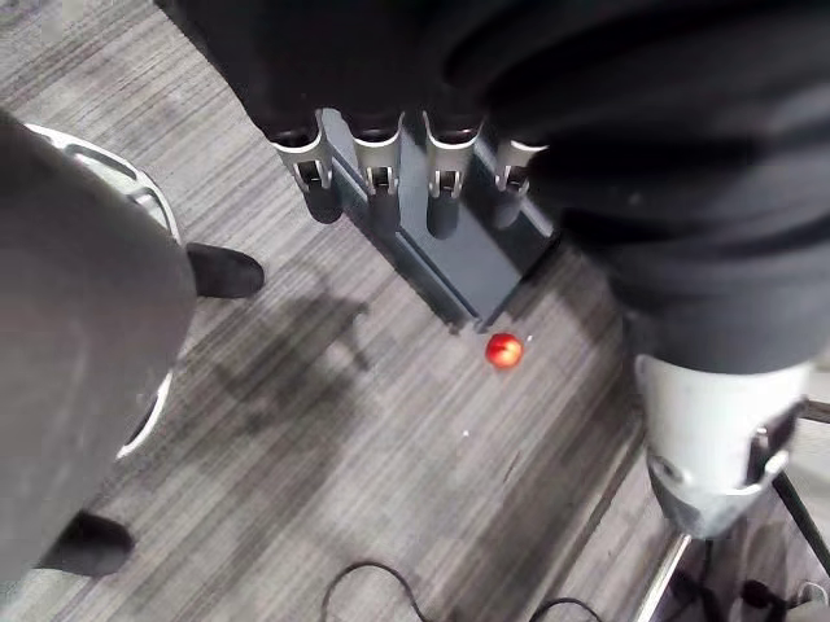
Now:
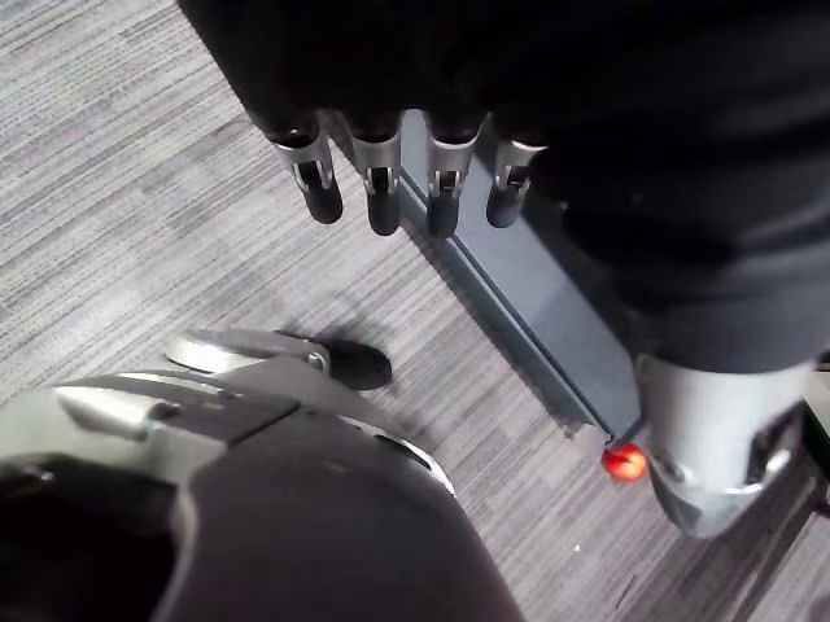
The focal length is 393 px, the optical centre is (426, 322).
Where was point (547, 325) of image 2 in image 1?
[411, 212]
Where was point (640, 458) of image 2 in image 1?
[515, 345]
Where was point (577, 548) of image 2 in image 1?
[466, 433]
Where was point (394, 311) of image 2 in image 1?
[264, 214]
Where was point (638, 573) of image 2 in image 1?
[523, 449]
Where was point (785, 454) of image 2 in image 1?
on the gripper
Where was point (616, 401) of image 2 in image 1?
[481, 283]
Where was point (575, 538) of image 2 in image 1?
[463, 425]
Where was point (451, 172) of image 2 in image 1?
on the gripper
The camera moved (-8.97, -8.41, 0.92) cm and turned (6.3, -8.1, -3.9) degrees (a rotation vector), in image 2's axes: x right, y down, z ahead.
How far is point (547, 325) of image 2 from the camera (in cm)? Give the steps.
In image 1: (411, 212)
Lens distortion: small
Corrected for the turn = (411, 212) rotated by (-6.3, 8.1, 3.9) degrees = (472, 258)
Parallax in x = 472 - 547 = -75 px
Pixels from centre = 472 - 426 = 46 px
Depth = (focal length * move right - pixels from centre * move ahead) / parallax = (393 * (-8.97) - 46 * 0.92) / (-75) = (-3525.21 - 42.32) / (-75) = -3567.53 / (-75) = 47.6 cm
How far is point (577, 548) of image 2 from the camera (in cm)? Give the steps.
In image 1: (466, 433)
Lens distortion: small
Corrected for the turn = (466, 433) rotated by (-6.3, 8.1, 3.9) degrees = (516, 489)
Parallax in x = 516 - 577 = -61 px
Pixels from centre = 516 - 426 = 90 px
Depth = (focal length * move right - pixels from centre * move ahead) / parallax = (393 * (-8.97) - 90 * 0.92) / (-61) = (-3525.21 - 82.8) / (-61) = -3608.01 / (-61) = 59.1 cm
